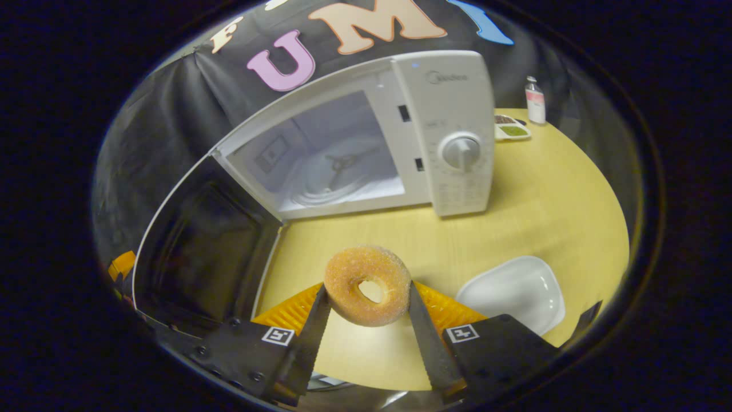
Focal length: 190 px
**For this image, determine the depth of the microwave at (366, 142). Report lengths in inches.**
16.5

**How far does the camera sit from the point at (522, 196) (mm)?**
229

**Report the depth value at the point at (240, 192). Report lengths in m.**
0.284

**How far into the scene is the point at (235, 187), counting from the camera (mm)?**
273

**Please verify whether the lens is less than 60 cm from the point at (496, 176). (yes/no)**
Yes.

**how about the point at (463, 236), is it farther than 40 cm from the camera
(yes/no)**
No.

